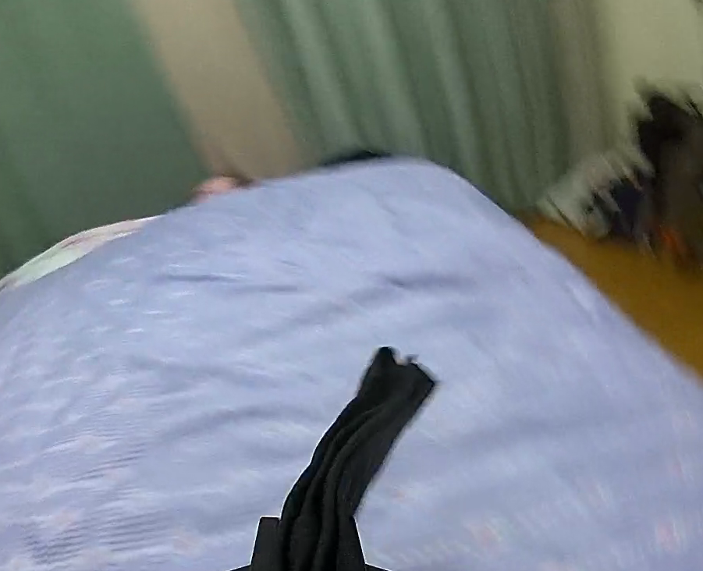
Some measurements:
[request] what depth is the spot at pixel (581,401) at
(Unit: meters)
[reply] About 0.371 meters.
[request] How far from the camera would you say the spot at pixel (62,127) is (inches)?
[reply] Looks like 68.5 inches.
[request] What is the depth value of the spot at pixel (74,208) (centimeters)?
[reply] About 189.3 centimeters from the camera.
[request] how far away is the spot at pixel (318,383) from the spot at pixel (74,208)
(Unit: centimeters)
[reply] Around 192.6 centimeters.
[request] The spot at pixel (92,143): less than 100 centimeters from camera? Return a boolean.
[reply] false
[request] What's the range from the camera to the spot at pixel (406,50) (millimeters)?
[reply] About 1804 millimeters.
